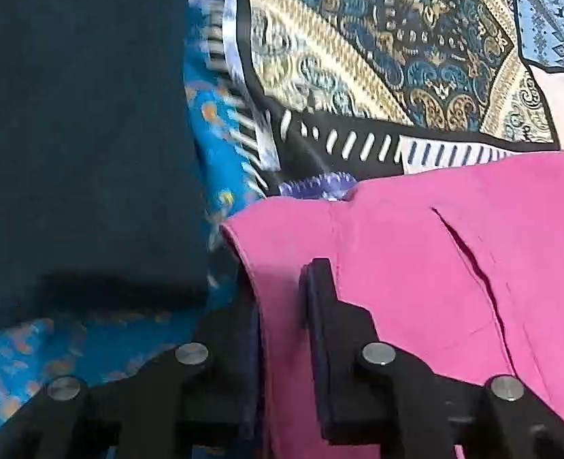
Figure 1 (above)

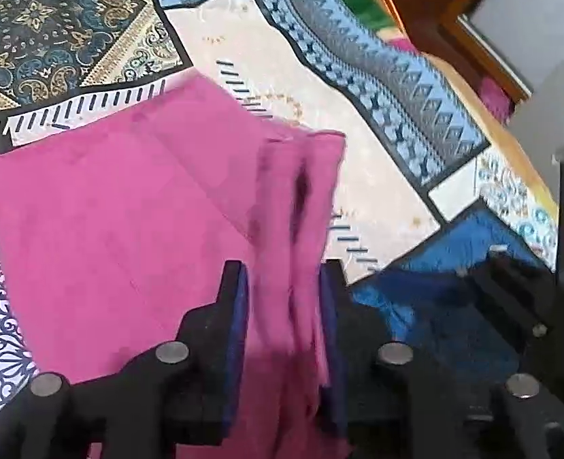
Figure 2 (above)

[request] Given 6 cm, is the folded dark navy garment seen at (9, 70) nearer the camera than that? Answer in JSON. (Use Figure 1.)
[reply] {"result": false}
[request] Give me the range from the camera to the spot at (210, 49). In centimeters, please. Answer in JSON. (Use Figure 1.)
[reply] {"result_cm": 18.4}
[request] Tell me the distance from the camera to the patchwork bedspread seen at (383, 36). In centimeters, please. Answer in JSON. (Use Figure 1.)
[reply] {"result_cm": 21.5}
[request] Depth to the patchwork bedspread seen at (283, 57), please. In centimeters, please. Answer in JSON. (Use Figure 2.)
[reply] {"result_cm": 34.8}
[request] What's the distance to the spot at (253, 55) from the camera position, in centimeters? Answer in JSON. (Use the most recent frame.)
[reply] {"result_cm": 34.2}
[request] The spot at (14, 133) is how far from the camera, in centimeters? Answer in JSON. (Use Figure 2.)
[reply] {"result_cm": 25.5}
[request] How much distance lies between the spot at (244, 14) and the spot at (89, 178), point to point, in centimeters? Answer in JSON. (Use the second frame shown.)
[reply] {"result_cm": 24.0}
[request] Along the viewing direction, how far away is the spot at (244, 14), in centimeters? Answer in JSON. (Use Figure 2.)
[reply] {"result_cm": 35.9}
